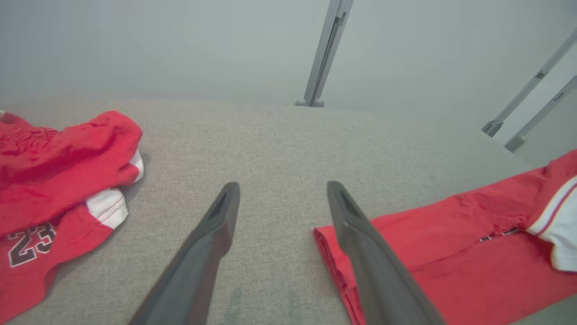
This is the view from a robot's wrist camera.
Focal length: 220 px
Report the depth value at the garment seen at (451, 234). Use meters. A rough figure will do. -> 0.25 m
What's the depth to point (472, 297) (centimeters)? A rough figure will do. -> 21 cm
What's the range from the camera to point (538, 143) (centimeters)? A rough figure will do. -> 88 cm
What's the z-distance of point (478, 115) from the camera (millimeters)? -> 1030 mm
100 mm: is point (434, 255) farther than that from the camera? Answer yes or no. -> Yes
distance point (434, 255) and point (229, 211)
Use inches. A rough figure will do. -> 9 in
